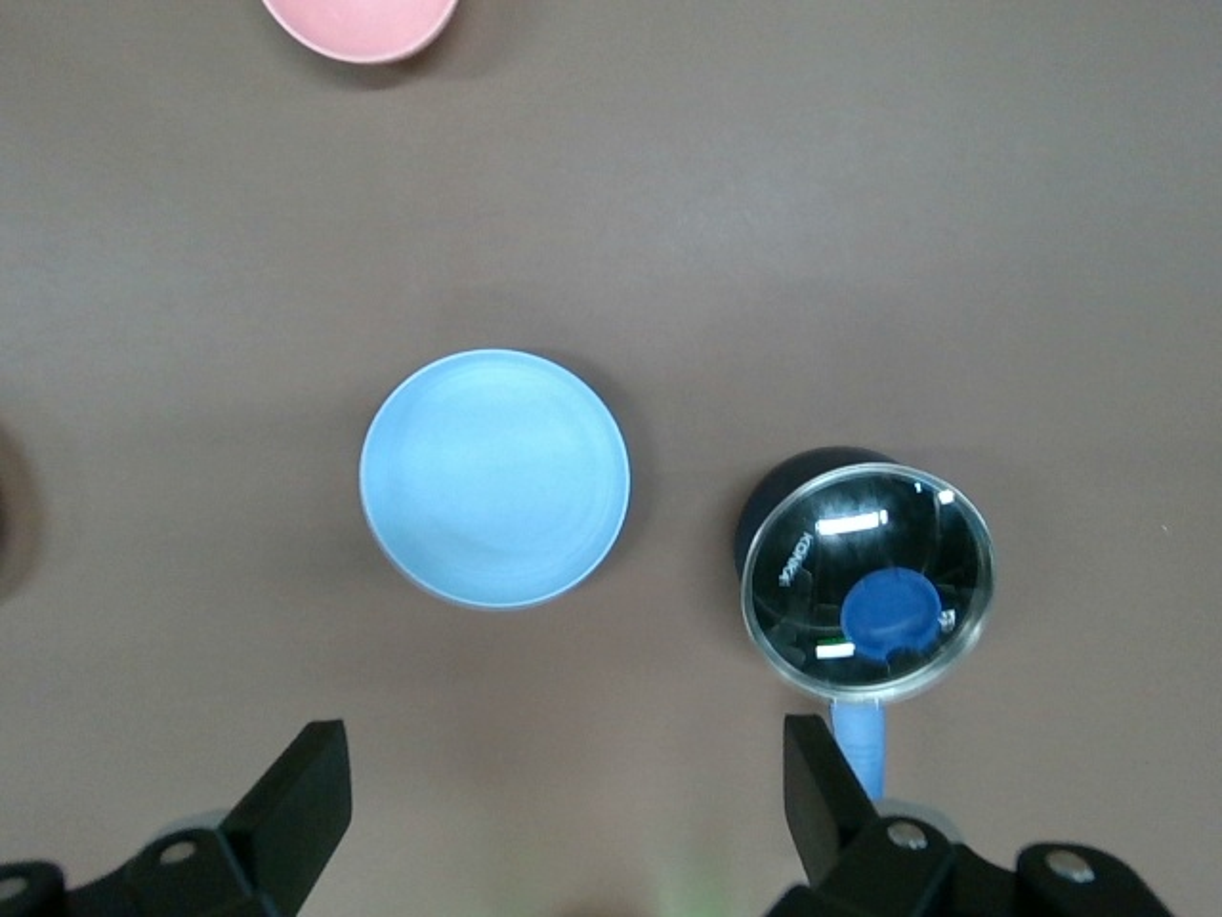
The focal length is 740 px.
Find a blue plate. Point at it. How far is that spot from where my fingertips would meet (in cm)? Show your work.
Where the fingertips would meet: pixel (567, 730), depth ≈ 16.4 cm
Blue plate: pixel (493, 459), depth ≈ 56.8 cm
Ahead = object depth - fingertip depth = 56.8 - 16.4 = 40.4 cm
Right of the fingertips ≈ -8.3 cm
Down from the fingertips ≈ -6.1 cm
Total distance = √(ahead² + right² + down²) = √(40.4² + (-8.3)² + (-6.1)²) = 41.7 cm
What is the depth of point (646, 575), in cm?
59.4
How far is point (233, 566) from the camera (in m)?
0.599
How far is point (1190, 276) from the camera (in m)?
0.532
